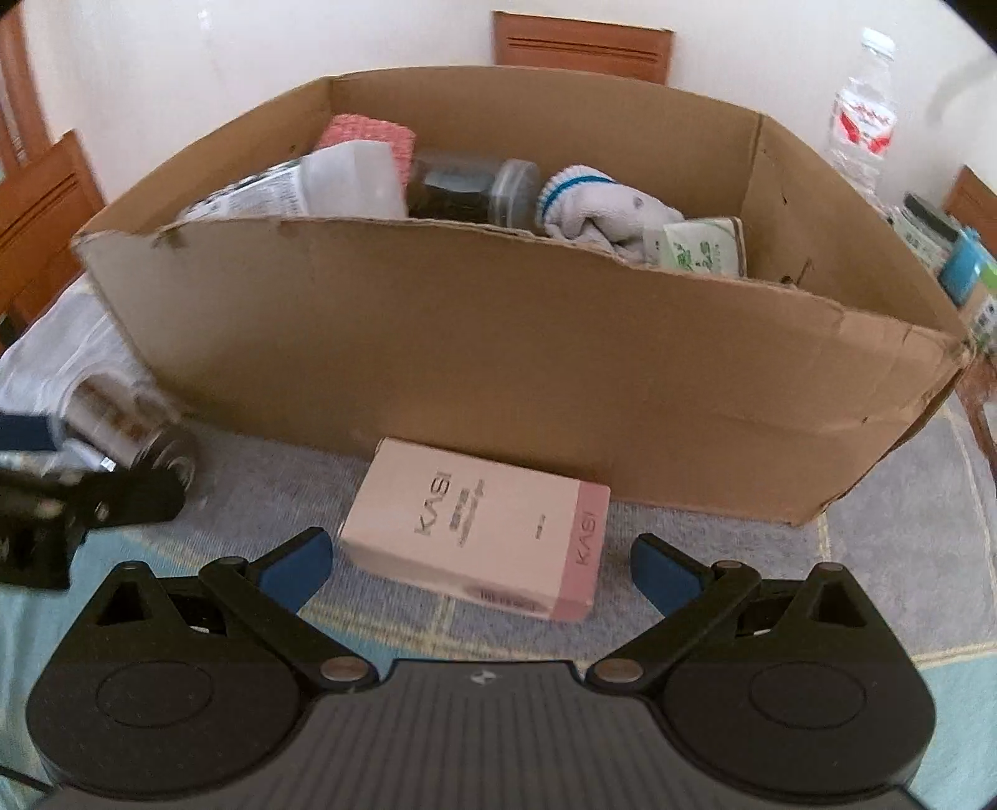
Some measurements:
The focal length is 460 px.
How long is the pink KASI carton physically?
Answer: Physically, the pink KASI carton is about 0.076 m in length.
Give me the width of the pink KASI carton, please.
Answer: The pink KASI carton is approximately 0.045 m in width.
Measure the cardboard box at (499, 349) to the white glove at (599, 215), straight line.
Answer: Straight-line distance, the cardboard box to the white glove: 0.157 m.
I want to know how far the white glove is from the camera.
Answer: The camera is separated from the white glove by 0.220 m.
